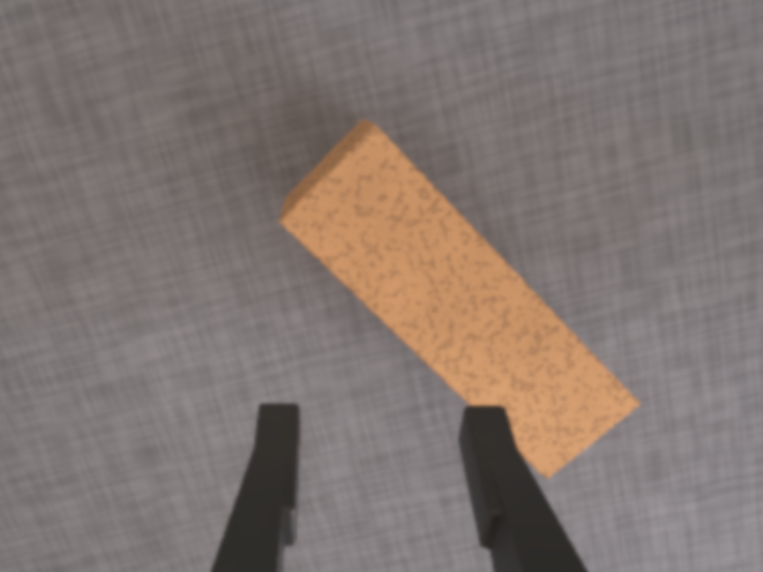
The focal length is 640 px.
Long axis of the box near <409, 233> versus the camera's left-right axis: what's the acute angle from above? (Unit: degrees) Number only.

47

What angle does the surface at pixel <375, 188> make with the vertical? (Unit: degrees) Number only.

90

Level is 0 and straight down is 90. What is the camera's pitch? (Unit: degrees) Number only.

72

